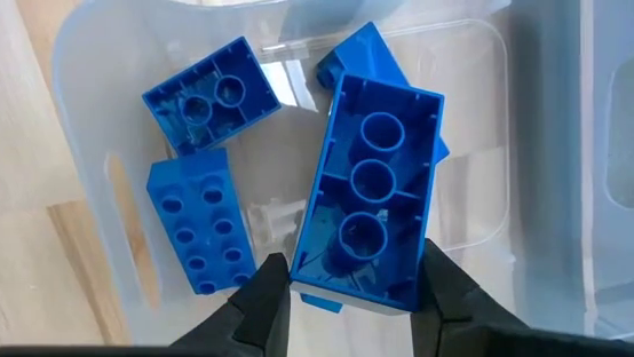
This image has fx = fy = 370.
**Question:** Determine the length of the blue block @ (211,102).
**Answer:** about 1.8 inches

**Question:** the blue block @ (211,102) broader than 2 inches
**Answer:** no

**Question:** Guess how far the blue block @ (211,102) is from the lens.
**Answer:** about 6.0 inches

